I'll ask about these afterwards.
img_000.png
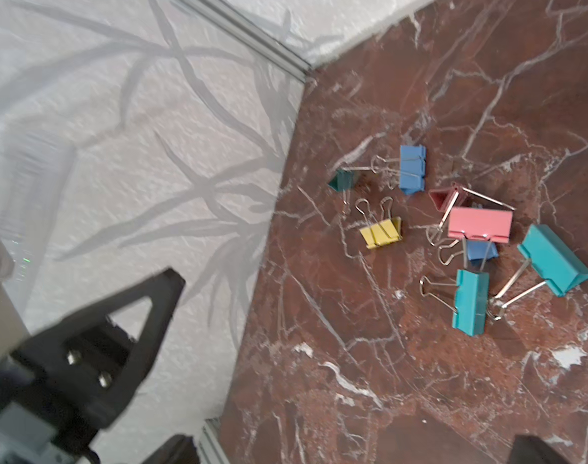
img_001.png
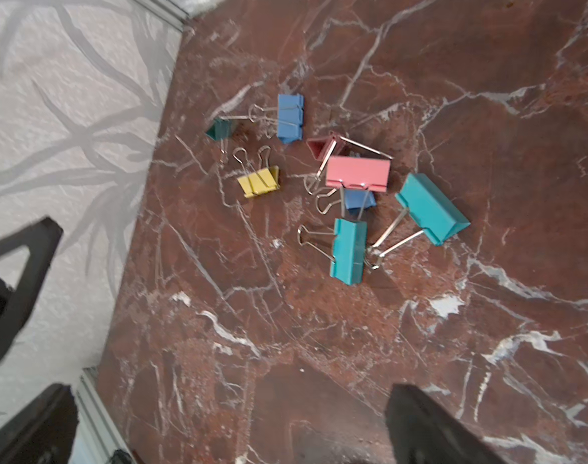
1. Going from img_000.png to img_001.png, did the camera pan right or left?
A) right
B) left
A
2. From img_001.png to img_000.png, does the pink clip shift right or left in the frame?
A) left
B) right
B
